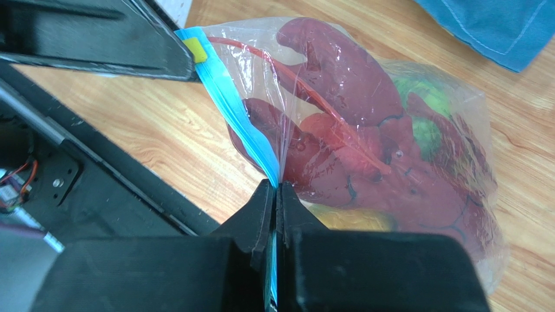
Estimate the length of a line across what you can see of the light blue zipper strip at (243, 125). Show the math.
Physical span ≈ 8.6 cm
Edge pixels: (187, 28), (277, 185)
Apparent span = √((277 - 187)² + (185 - 28)²) = 181 px
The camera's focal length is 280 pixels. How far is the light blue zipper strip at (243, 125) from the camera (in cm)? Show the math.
Depth = focal length · physical span / apparent span = 280 · 8.6 / 181 = 13.3 cm
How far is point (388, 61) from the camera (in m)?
0.299
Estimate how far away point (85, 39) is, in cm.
11.4
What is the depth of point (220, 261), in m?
0.035
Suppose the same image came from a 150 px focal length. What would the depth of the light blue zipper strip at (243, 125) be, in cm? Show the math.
Depth = focal length · physical span / apparent span = 150 · 8.6 / 181 = 7.1 cm
